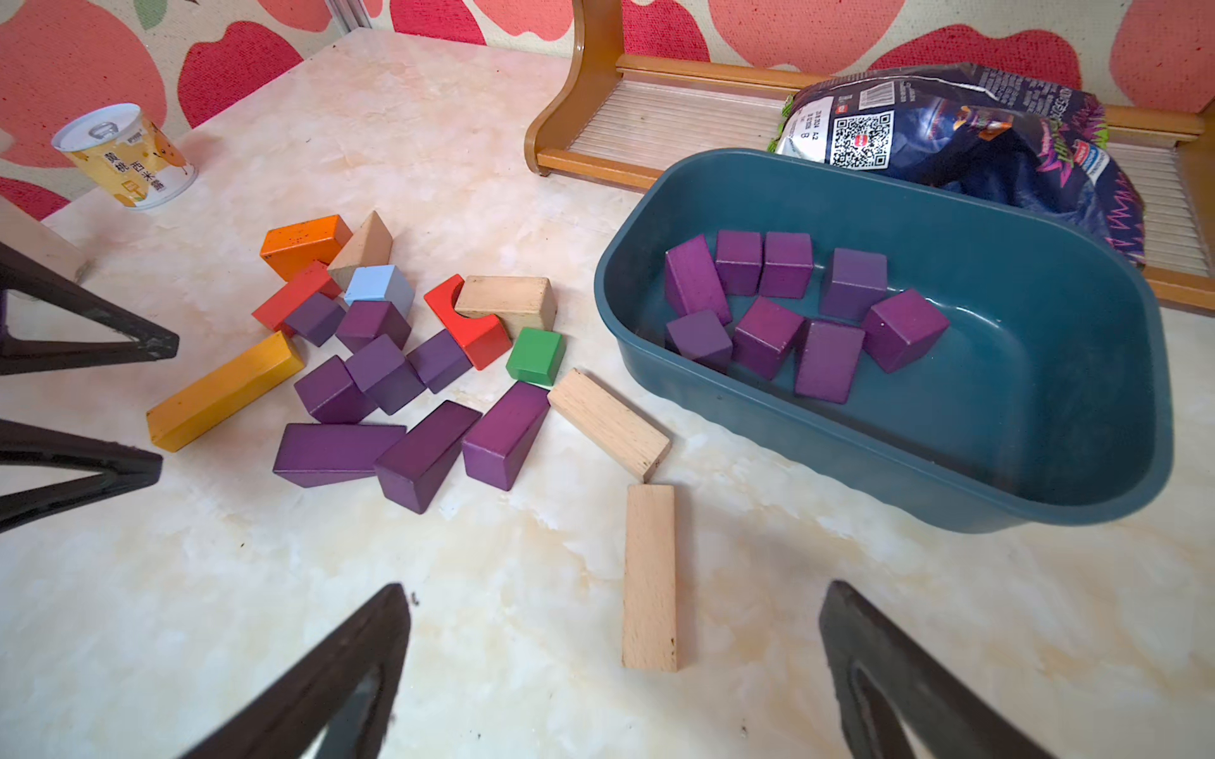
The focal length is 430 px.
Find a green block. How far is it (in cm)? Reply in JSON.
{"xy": [538, 351], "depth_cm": 27.5}
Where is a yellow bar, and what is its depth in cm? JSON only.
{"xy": [250, 375], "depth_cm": 28.8}
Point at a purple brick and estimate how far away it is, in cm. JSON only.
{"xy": [500, 438], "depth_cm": 23.9}
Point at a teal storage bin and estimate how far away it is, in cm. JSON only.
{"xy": [1022, 428], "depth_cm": 22.5}
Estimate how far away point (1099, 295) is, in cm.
20.8
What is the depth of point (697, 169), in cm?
28.3
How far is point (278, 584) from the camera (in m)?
0.229
